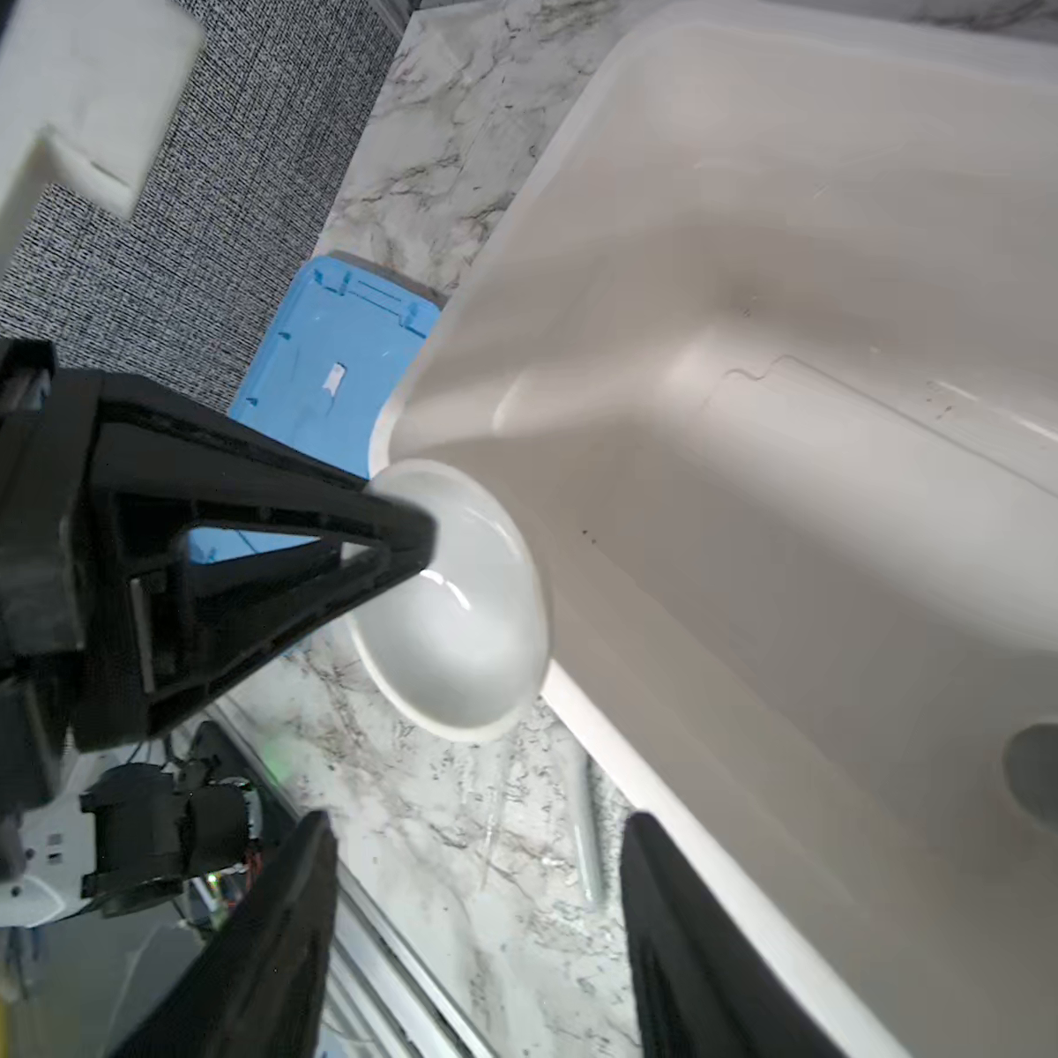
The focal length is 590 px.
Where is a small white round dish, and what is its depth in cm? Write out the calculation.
Pixel: (453, 637)
Edge pixels: (432, 731), (474, 480)
Size in pixels = √((474 - 432)² + (731 - 480)²) = 254 px
Actual size ≈ 6.1 cm
Distance = focal length · actual size / size in pixels = 590 · 6.1 / 254 = 14.2 cm
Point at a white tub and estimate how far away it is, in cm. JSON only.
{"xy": [882, 368], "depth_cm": 32.6}
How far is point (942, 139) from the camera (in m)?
0.203
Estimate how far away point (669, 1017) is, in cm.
7.4
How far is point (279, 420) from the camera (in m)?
0.612
